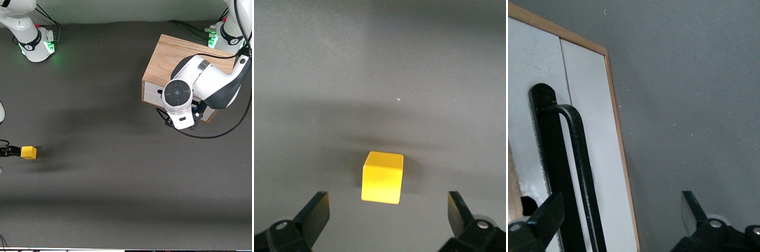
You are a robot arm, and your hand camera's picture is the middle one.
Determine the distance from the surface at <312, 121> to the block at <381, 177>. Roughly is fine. My estimate is 130 mm.
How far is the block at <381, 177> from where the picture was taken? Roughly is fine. 251 mm.
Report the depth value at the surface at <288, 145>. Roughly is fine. Around 313 mm.
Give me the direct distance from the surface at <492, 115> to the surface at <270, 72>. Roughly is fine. They're about 311 mm apart.
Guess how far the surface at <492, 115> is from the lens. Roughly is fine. Maybe 267 mm.
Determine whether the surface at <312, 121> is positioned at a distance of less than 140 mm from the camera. No.
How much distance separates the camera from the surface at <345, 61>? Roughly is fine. Estimated at 275 mm.
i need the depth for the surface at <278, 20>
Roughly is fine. I'd say 274 mm.
